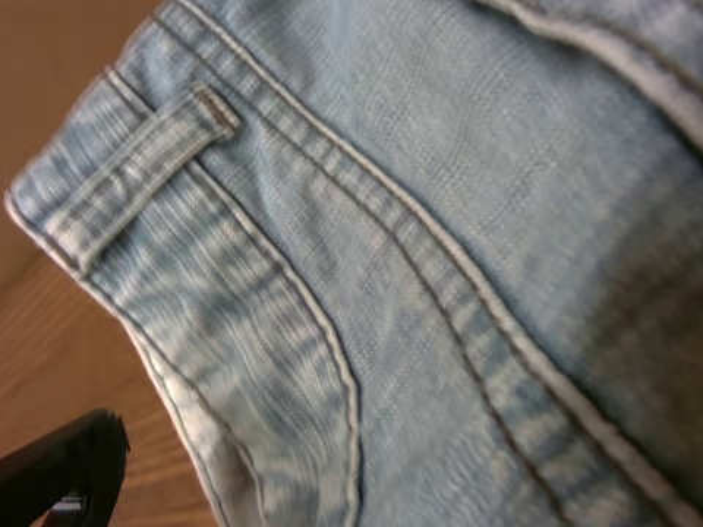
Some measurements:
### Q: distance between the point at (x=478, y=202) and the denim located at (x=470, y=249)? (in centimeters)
0.9cm

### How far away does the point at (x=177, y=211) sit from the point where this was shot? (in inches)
4.0in

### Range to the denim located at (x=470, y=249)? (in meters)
0.087m

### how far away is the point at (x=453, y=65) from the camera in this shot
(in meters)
0.097m

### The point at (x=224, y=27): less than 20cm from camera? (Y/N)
Y

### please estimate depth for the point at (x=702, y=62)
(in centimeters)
7.4cm

